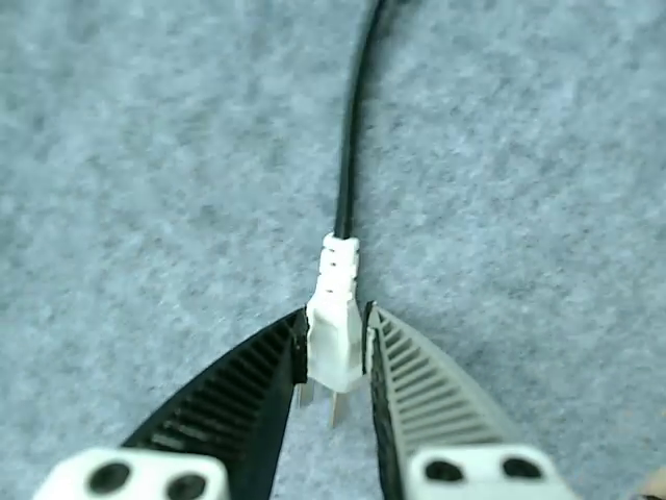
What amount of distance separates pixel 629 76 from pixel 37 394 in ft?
0.605

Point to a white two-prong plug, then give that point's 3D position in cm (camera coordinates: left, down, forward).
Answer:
[336, 329], at (-0.1, 2.1, 12.4)

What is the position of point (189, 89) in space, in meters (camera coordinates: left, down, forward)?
(0.032, -0.037, 0.107)

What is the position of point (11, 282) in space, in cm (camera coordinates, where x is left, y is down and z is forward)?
(8.9, 0.9, 13.1)

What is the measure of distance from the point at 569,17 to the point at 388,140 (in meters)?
0.045

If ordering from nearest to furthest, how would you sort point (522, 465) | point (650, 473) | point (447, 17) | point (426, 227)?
point (522, 465)
point (447, 17)
point (426, 227)
point (650, 473)

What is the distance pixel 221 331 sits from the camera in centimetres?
13.6

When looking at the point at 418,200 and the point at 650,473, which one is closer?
the point at 418,200

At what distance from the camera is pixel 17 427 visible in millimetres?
155

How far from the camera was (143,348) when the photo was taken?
139 millimetres

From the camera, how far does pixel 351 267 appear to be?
121 millimetres

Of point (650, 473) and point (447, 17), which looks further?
point (650, 473)

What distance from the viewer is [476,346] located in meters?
0.136

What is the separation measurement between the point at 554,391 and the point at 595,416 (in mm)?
18

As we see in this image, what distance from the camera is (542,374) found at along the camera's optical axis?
0.139 meters

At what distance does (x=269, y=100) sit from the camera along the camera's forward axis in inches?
4.25

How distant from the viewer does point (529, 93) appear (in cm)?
10.6

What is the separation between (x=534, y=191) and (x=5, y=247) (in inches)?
5.44
